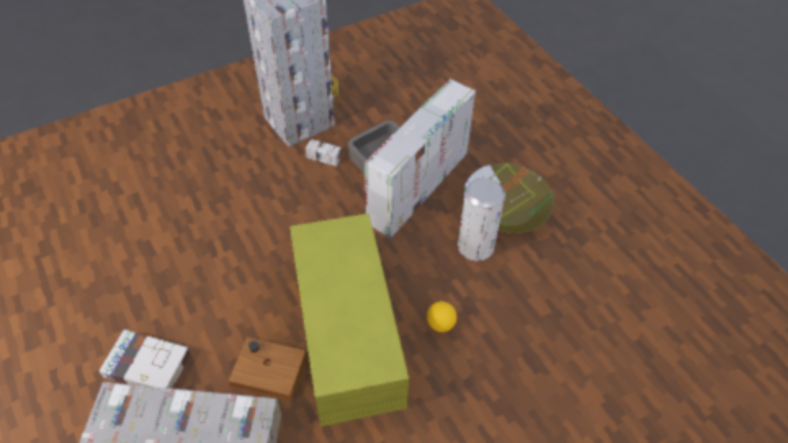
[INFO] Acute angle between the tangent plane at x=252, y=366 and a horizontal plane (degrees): 0°
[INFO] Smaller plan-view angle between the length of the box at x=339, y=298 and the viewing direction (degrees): 13°
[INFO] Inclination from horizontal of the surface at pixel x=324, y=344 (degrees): 0°
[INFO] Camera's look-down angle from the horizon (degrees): 53°
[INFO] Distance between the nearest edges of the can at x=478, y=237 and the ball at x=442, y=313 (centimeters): 9 cm
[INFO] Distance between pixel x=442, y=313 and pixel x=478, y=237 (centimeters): 12 cm
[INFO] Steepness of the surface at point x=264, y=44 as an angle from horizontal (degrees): 90°
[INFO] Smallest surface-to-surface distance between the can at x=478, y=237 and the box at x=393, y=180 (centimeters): 9 cm
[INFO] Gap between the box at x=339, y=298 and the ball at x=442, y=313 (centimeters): 5 cm
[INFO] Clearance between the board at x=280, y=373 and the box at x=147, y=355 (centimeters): 7 cm
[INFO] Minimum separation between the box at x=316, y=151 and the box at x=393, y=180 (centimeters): 11 cm
